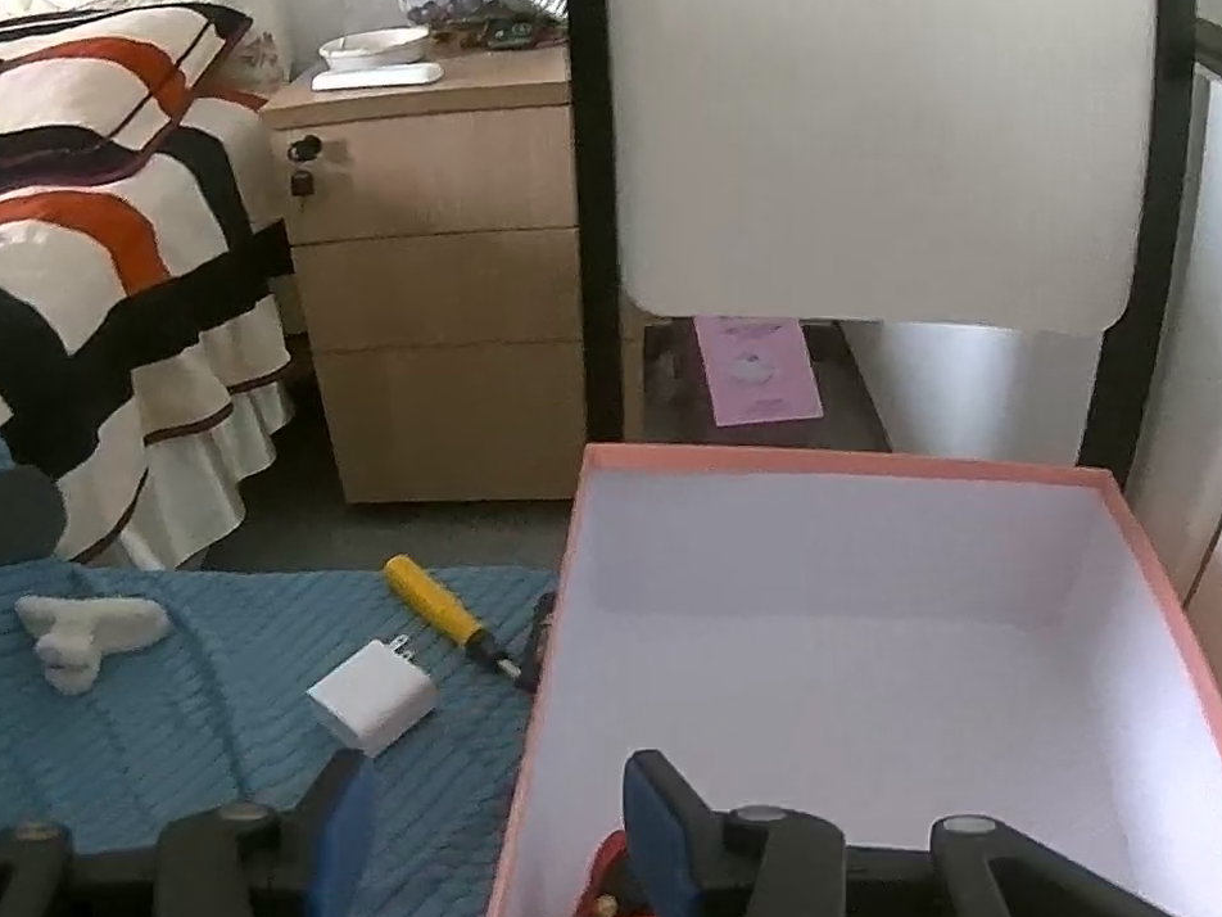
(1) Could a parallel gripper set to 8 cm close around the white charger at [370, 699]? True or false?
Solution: True
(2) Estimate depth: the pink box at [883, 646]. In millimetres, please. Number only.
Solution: 521
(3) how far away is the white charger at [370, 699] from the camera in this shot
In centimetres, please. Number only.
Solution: 50.2
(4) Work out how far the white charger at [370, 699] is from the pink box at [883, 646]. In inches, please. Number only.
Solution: 11.5
